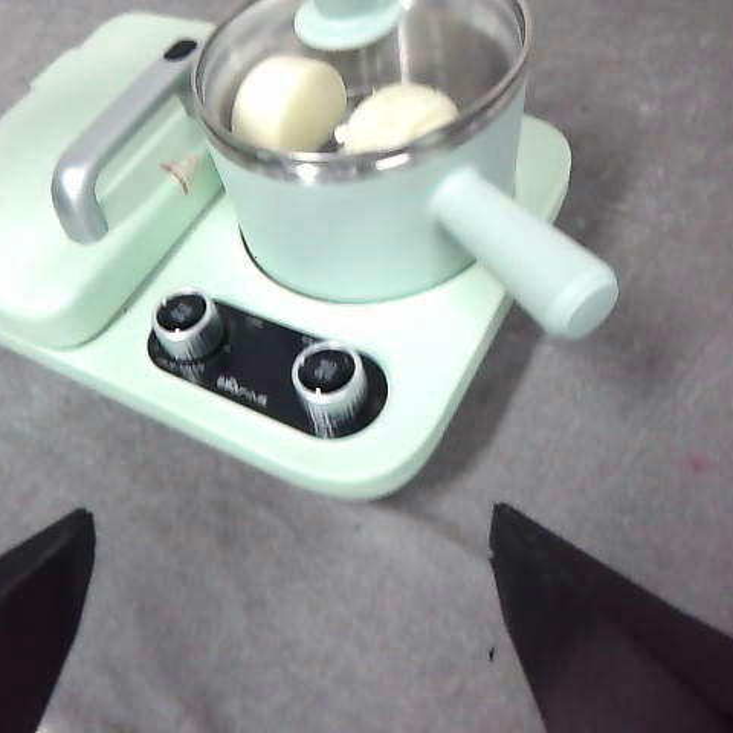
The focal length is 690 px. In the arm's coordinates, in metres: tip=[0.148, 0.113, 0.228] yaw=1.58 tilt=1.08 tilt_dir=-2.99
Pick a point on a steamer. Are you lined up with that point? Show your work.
Steamer: at (362, 184)
Where the gripper would land if it went straight down: below the picture
Gap right in the picture ≈ 0.013 m
Gap up in the picture ≈ 0.183 m
Picture right, in the arm's axes = (cos(yaw), sin(yaw)) = (cos(1.58), sin(1.58)) = (-0.009, 1.000)
Picture up, in the arm's axes = (-sin(yaw), cos(yaw)) = (-1.000, -0.009)
Move = gap right · picture right + gap up · picture up = 0.013 · (-0.009, 1.000) + 0.183 · (-1.000, -0.009) = (-0.183, 0.011) m
Goal = tip + move = (0.148, 0.113) + (-0.183, 0.011) = (-0.035, 0.124) m
Distance to move = √((-0.183)² + 0.011²) = 0.183 m
Lined up (within 0.02 m)? 0.183 ≥ 0.02, so no
